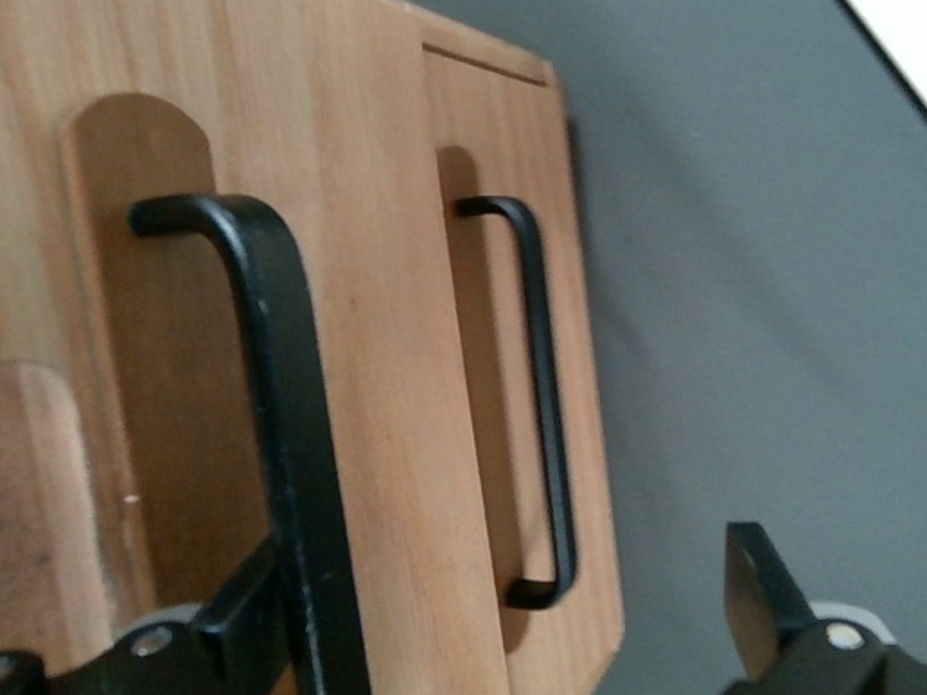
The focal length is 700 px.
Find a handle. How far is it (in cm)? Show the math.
Pixel: (252, 237)
Edge pixels: (198, 194), (369, 680)
Size in the image = √((369 - 198)² + (680 - 194)²) = 515 px
Actual size ≈ 9.5 cm
Distance = focal length · actual size / size in the image = 700 · 9.5 / 515 = 12.9 cm
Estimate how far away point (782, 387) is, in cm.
36.5
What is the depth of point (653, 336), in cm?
39.4
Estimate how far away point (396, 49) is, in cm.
23.5
